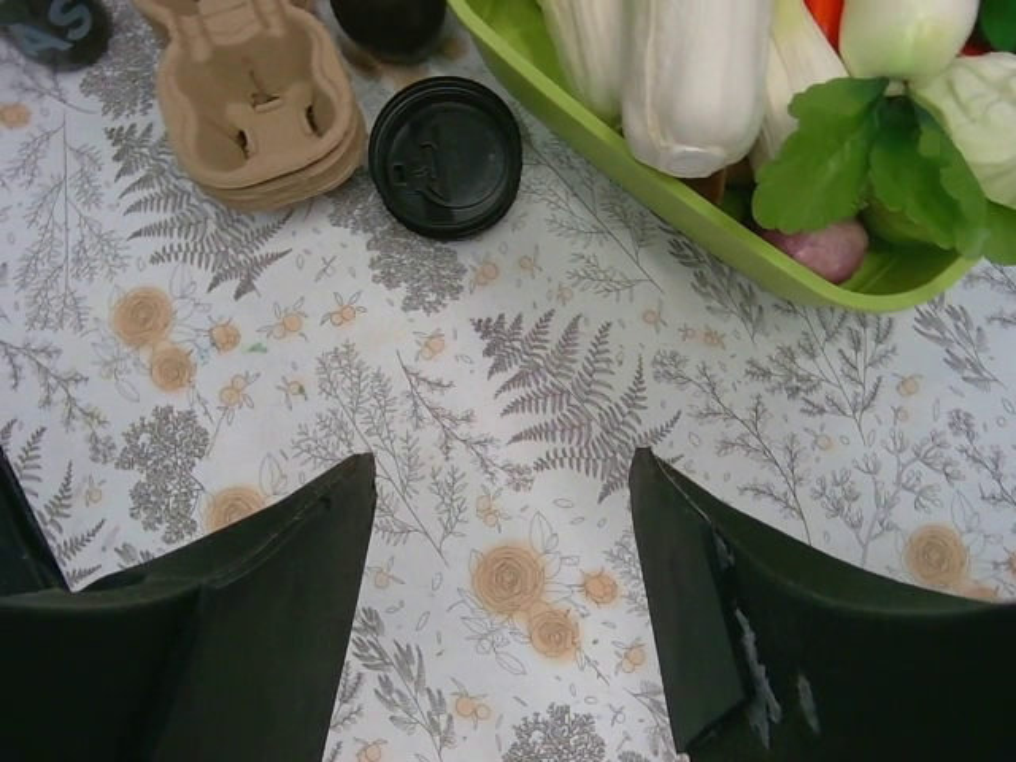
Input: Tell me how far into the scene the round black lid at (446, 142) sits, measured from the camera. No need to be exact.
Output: Depth: 38cm.
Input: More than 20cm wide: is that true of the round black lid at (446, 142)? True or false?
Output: False.
